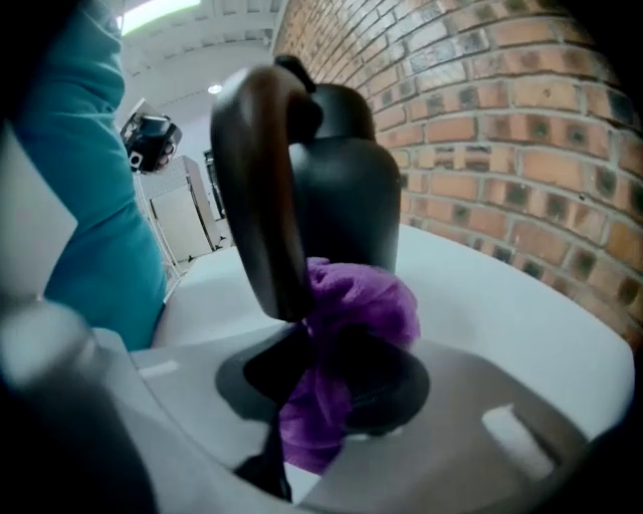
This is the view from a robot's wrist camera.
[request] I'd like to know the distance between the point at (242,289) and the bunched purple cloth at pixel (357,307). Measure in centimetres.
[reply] 21.2 centimetres.
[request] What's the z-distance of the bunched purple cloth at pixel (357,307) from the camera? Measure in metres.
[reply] 0.100 metres.
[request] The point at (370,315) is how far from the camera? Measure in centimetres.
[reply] 10.0 centimetres.
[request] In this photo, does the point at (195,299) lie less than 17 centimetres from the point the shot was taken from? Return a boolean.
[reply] False
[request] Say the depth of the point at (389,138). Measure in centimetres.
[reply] 34.5 centimetres.
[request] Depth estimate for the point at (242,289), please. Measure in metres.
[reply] 0.236 metres.
